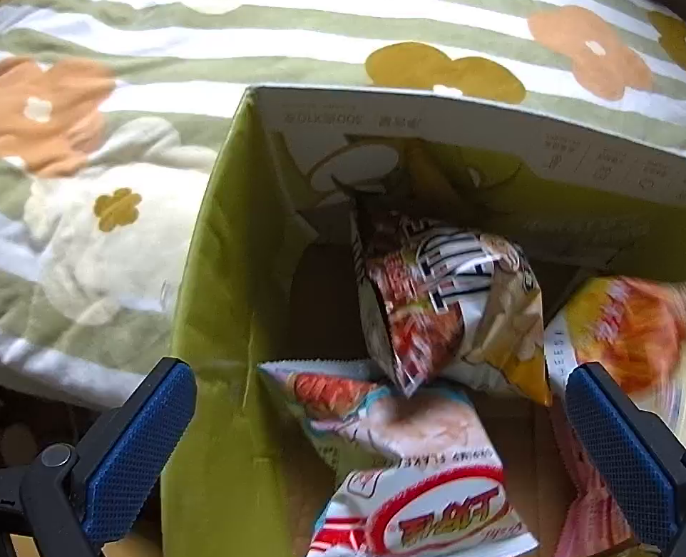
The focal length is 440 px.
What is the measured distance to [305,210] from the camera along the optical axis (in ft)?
0.863

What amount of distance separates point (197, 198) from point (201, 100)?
0.539 feet

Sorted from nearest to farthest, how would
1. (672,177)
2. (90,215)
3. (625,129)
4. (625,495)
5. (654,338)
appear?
(625,495) < (654,338) < (672,177) < (90,215) < (625,129)

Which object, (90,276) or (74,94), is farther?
(74,94)

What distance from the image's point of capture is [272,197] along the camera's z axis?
0.765ft

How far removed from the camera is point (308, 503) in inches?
8.73

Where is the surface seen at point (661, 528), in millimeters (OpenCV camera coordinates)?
(56, 48, 55)

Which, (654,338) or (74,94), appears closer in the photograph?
(654,338)

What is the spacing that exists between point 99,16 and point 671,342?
0.885m

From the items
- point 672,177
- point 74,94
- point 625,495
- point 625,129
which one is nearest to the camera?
point 625,495

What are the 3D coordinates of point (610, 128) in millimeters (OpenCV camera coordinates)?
(453, -248, 616)

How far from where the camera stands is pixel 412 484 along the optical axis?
15.7 centimetres

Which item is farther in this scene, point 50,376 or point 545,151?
point 50,376

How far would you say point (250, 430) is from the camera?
202 millimetres

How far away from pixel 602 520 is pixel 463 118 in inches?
9.26

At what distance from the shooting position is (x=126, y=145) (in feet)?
1.696

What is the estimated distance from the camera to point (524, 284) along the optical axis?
0.201m

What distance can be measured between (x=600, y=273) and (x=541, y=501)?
0.173 m

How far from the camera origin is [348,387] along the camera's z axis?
0.193m

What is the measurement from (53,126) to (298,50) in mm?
387

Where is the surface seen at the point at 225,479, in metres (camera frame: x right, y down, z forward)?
(-0.048, 0.082, 0.161)

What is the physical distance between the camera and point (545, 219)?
9.98 inches

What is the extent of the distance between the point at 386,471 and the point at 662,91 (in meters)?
0.930
